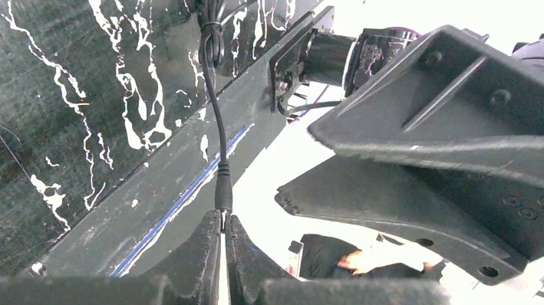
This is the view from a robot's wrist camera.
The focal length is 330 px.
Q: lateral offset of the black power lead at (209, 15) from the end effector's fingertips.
Just about 1.1 cm left.
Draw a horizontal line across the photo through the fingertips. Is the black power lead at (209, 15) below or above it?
The black power lead at (209, 15) appears above the fingertips in the photo.
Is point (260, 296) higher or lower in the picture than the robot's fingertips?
In the picture, point (260, 296) appears lower than the robot's fingertips.
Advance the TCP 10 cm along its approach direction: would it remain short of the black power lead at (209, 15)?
yes
